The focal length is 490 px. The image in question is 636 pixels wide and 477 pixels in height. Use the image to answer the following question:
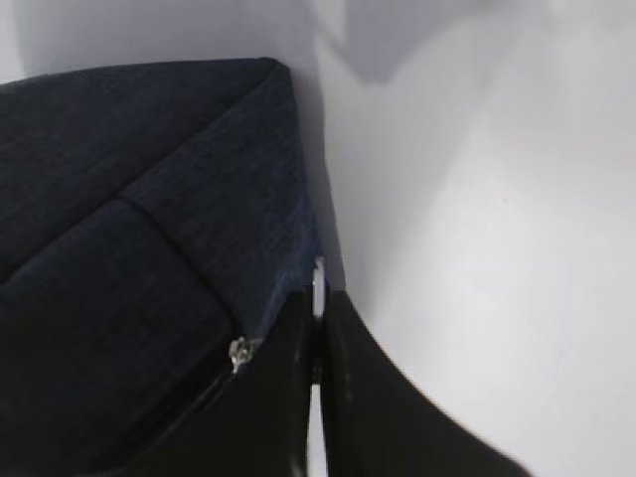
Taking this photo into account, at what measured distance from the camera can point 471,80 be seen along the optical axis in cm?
15.1

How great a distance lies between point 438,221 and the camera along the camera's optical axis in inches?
7.09

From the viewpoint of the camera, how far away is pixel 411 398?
7.4 centimetres

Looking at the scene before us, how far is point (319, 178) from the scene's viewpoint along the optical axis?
0.202m

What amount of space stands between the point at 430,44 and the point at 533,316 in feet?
0.332

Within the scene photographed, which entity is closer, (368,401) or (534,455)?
(368,401)

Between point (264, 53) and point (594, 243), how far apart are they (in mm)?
134

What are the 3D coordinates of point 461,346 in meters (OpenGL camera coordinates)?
(0.058, -0.052, -0.200)

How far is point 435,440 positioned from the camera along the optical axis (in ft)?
0.205

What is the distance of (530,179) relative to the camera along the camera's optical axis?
154mm

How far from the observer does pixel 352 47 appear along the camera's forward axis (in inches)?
6.63

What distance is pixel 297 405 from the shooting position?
0.072m

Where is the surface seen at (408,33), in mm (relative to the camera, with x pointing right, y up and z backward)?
(28, 59, -155)

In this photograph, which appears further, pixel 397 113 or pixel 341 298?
pixel 397 113

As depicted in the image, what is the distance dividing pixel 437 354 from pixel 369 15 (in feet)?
0.453

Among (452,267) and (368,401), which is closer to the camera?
(368,401)
